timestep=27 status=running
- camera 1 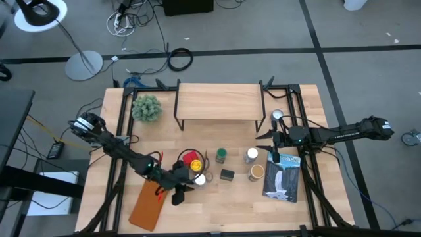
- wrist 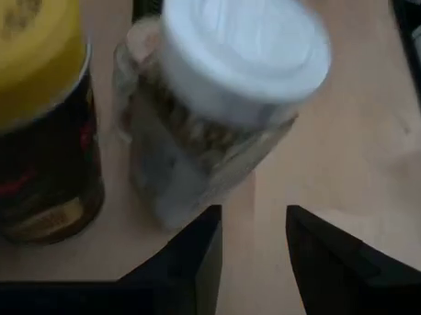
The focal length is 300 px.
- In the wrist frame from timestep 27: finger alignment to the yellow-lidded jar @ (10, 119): 5.2 cm left, 4.5 cm up.
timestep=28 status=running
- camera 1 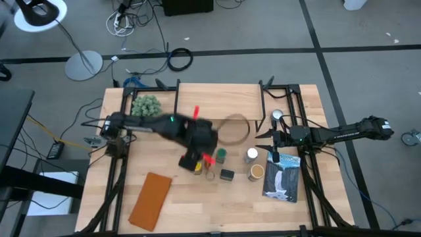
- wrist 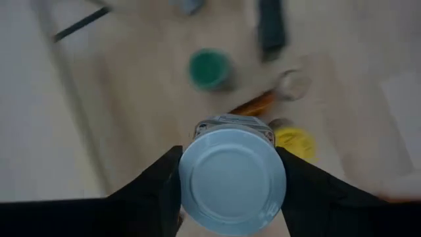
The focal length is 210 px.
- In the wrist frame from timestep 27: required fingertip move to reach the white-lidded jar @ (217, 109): 1.3 cm left, 4.4 cm up, 2.5 cm back.
